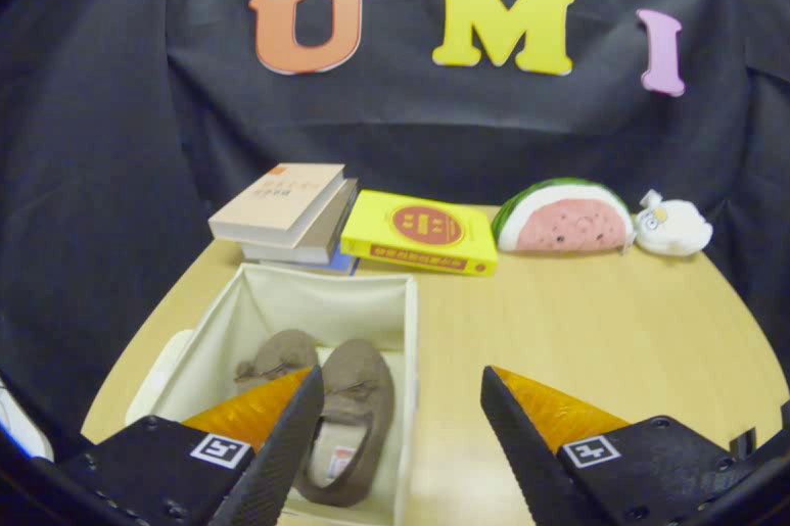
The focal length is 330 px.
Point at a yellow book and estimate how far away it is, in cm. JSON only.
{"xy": [421, 233], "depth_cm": 55.9}
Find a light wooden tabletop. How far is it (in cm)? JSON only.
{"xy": [618, 338], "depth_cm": 40.5}
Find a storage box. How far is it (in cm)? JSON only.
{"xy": [308, 292], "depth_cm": 31.3}
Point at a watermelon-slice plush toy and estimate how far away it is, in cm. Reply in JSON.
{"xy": [565, 218], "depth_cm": 55.0}
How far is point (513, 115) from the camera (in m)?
0.750
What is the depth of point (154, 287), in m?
0.746
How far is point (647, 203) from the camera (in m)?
0.630
